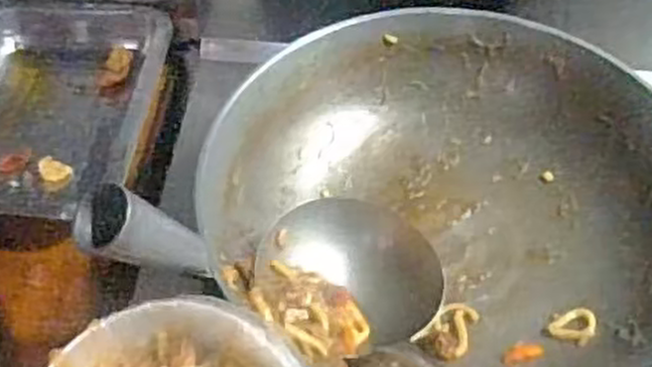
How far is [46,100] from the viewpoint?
29.28 inches

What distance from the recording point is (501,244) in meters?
0.590

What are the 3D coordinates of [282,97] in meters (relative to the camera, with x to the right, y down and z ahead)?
(-0.034, -0.066, 0.612)

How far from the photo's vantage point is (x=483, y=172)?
2.059 feet

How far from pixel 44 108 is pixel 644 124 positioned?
519 mm

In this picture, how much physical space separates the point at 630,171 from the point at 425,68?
175 mm

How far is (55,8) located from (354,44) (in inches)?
13.14

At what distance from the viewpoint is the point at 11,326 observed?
534 mm

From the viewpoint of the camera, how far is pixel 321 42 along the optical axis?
629 millimetres

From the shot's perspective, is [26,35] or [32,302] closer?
[32,302]

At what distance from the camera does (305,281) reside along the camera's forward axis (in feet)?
1.739

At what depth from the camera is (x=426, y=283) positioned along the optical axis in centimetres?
52.1

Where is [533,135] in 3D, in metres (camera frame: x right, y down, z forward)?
(0.163, -0.038, 0.633)

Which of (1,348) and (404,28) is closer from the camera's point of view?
(1,348)

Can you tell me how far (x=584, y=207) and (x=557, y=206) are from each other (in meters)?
0.020

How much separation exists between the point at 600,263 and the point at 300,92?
25.4 centimetres

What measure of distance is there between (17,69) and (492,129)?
452 mm

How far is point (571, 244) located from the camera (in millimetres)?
582

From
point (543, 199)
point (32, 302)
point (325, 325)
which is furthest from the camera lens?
point (543, 199)

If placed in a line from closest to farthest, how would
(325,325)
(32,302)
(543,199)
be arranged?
(325,325)
(32,302)
(543,199)

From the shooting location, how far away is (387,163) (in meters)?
0.630

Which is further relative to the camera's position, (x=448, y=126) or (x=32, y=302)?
(x=448, y=126)

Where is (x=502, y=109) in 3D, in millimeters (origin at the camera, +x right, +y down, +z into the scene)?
(141, -59, 641)
